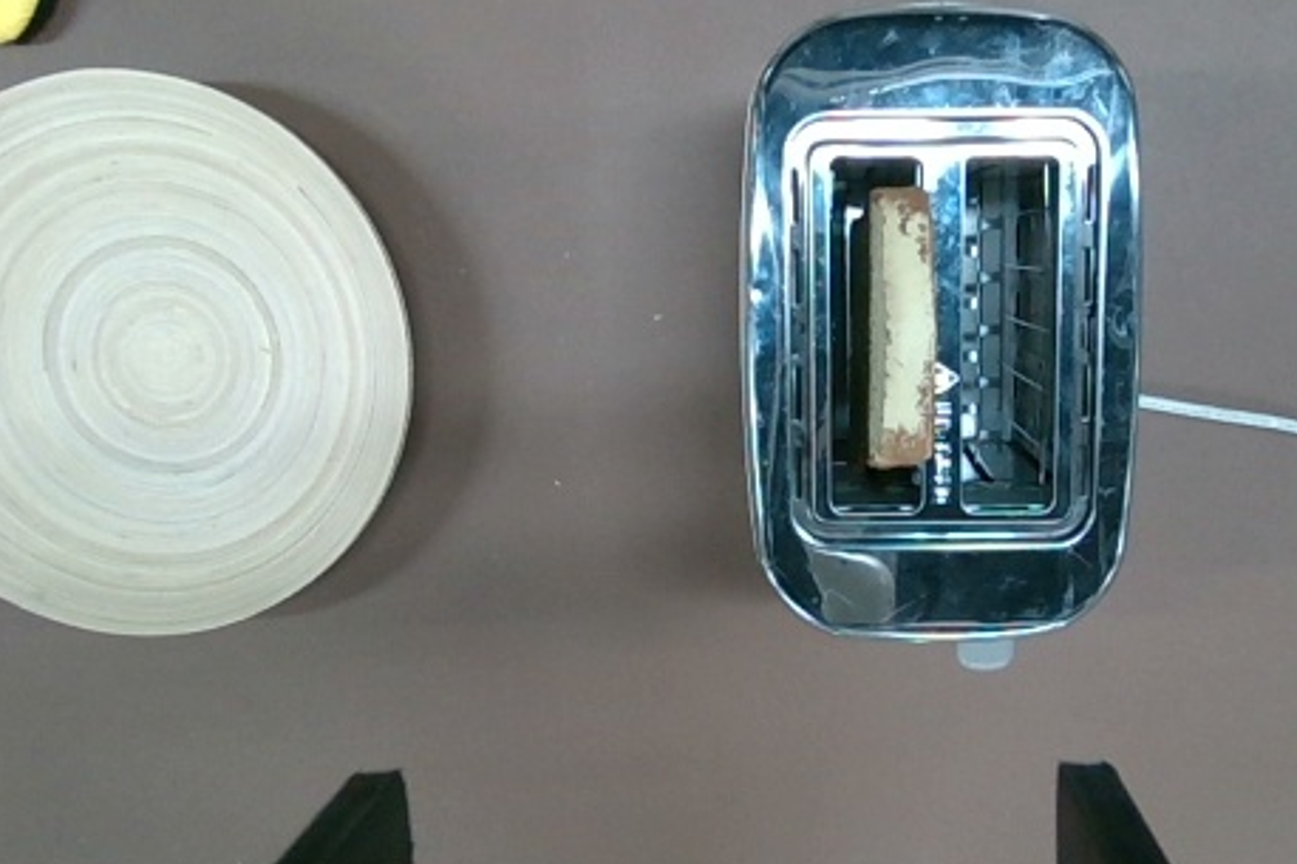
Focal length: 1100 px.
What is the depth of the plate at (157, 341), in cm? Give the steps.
Actual span ≈ 30.5 cm
Edge pixels: (152, 75), (152, 633)
Apparent span = 633 - 75 = 558 px
Distance from the camera = focal length × actual span / apparent span = 1100 × 30.5 / 558 = 60.1 cm
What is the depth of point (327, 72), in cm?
59.7
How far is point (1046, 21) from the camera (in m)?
0.414
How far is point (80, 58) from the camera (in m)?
0.600
